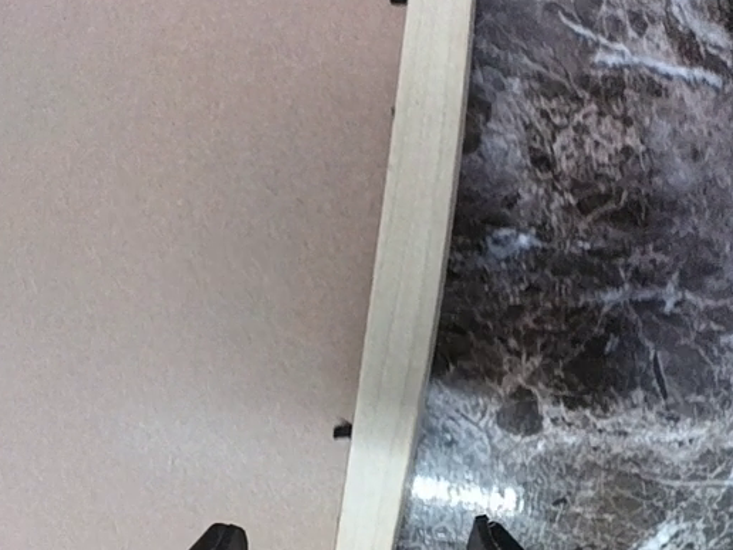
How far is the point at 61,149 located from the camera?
164mm

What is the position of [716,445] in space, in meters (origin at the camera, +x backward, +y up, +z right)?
(-0.133, -0.058, 0.123)

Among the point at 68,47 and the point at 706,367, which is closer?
the point at 706,367

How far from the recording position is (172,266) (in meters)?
0.155

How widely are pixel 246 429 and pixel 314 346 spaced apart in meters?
0.038

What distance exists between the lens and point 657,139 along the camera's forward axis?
5.30 inches

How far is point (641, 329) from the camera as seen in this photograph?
13.9 centimetres

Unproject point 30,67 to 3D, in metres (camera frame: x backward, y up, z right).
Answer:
(-0.169, 0.095, -0.149)

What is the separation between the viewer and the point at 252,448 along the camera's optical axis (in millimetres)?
151

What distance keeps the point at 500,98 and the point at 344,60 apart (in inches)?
2.00

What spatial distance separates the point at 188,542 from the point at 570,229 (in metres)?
0.178

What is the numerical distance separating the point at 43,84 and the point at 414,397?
19.5 centimetres

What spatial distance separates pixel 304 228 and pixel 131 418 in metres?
0.098

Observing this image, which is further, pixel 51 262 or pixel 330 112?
pixel 51 262

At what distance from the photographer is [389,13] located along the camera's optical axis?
135 millimetres

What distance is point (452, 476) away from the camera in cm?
15.5

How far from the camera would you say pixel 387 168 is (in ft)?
0.453

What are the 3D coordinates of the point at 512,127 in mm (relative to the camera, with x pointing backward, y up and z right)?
(-146, 47, 46)

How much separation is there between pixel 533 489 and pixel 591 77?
13.9cm

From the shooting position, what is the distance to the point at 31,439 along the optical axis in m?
0.177

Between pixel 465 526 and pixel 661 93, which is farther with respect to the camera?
pixel 465 526
